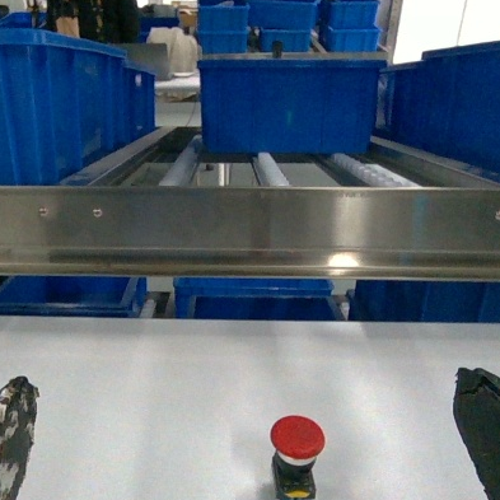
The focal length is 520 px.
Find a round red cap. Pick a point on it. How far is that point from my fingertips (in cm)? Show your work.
Where the fingertips would meet: at (250, 394), depth ≈ 10.0 cm
Round red cap: at (297, 435), depth ≈ 36.6 cm
Forward = object depth - fingertip depth = 36.6 - 10.0 = 26.6 cm
Right of the fingertips ≈ 5.6 cm
Down from the fingertips ≈ 9.0 cm
Straight-line distance = √(forward² + right² + down²) = √(26.6² + 5.6² + 9.0²) = 28.6 cm
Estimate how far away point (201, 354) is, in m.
0.563
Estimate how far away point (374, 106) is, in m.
0.944
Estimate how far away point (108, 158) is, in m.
0.728
